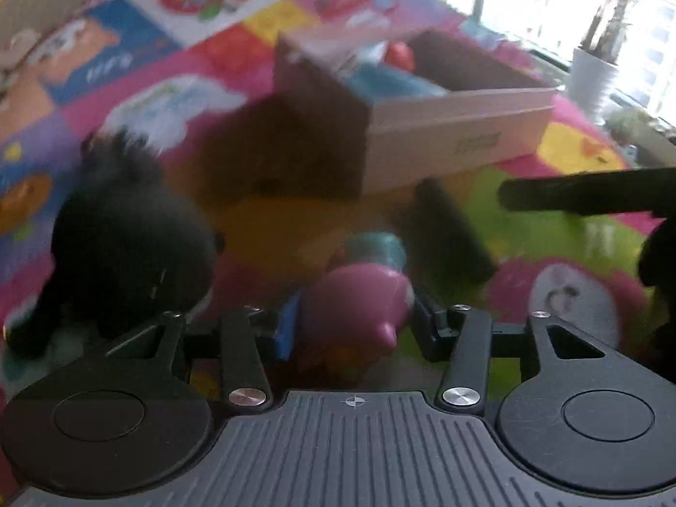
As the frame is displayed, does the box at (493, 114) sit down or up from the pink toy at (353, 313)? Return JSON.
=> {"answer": "up"}
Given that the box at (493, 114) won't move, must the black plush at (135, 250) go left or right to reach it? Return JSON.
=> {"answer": "right"}
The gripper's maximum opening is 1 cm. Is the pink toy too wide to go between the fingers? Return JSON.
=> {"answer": true}
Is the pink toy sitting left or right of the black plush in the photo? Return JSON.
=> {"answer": "right"}
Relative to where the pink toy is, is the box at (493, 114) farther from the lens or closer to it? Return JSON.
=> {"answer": "farther"}
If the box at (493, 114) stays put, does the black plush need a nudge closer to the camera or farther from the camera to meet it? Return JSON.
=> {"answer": "farther"}
